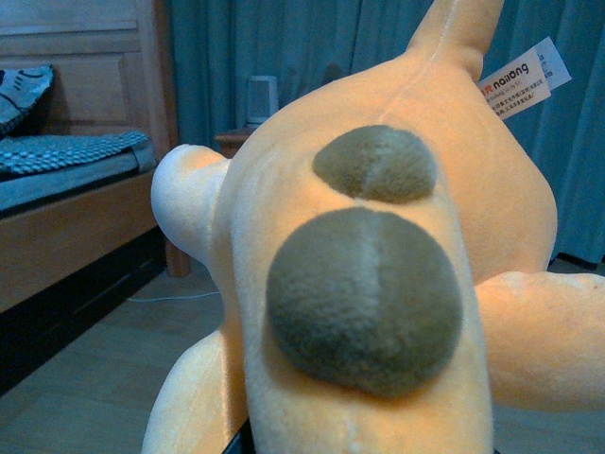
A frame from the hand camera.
the surface at (127, 59) depth estimate = 102.1 centimetres.
the surface at (103, 43) observed depth = 101.7 centimetres.
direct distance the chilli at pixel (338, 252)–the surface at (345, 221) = Not visible.
the plush toy at pixel (379, 284) depth value = 4.9 centimetres.
